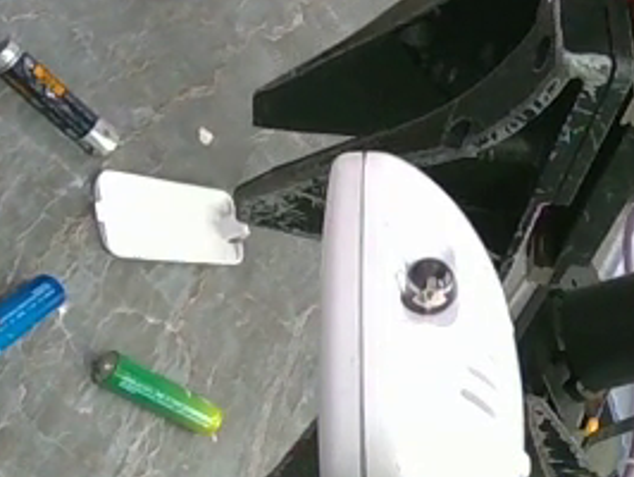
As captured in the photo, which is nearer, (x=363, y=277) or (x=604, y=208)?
(x=363, y=277)

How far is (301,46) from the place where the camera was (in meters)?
0.42

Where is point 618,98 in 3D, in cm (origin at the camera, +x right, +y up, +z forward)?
(6.5, 3.0, 19.6)

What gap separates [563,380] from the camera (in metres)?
0.51

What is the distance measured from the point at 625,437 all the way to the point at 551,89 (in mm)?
463

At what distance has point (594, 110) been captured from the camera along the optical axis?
0.659 ft

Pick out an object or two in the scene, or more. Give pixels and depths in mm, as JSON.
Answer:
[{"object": "smooth white plastic remote control", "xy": [413, 313], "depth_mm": 87}]

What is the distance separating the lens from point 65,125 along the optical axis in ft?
0.96

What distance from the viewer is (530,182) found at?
0.764 feet

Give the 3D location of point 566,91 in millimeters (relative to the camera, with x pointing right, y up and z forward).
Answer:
(56, 33, 206)

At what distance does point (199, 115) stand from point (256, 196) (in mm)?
89

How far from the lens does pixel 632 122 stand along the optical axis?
0.20m

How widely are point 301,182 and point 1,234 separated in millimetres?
82

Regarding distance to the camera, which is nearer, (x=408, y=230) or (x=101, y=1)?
(x=408, y=230)

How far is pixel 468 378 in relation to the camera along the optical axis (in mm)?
86

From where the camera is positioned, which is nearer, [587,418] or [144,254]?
[144,254]

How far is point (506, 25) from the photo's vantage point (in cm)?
26.3
